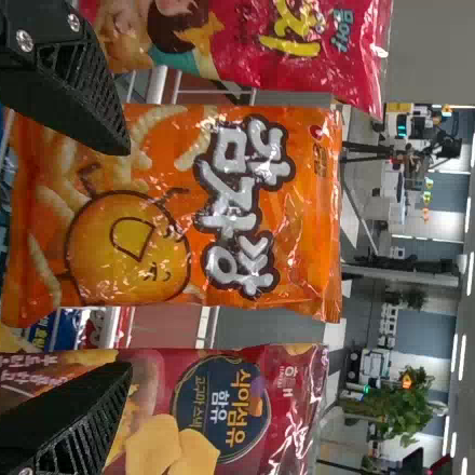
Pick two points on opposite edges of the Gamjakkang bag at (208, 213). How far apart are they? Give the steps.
Real size ≈ 21.5 cm
Endpoints: (12, 215), (341, 213)
Size in the image = √((341 - 12)² + (215 - 213)²) = 329 px
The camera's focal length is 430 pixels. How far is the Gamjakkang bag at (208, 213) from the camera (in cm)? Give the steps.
Depth = focal length × real size / size in the image = 430 × 21.5 / 329 = 28.1 cm
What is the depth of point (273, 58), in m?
0.29
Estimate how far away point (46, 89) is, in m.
0.12
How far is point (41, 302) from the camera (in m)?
0.26
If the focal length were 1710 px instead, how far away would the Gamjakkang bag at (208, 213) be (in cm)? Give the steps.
Depth = focal length × real size / size in the image = 1710 × 21.5 / 329 = 111.7 cm
